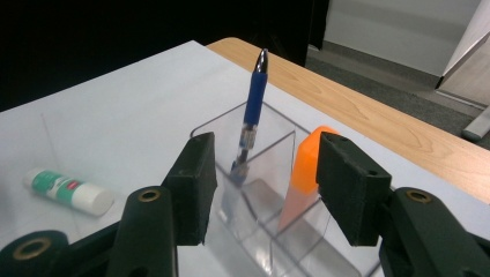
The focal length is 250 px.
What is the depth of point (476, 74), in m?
1.45
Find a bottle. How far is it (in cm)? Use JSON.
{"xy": [74, 193], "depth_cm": 23.7}
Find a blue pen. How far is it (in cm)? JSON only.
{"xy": [259, 74], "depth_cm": 17.4}
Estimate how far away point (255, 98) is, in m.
0.18
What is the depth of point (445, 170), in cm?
27.4
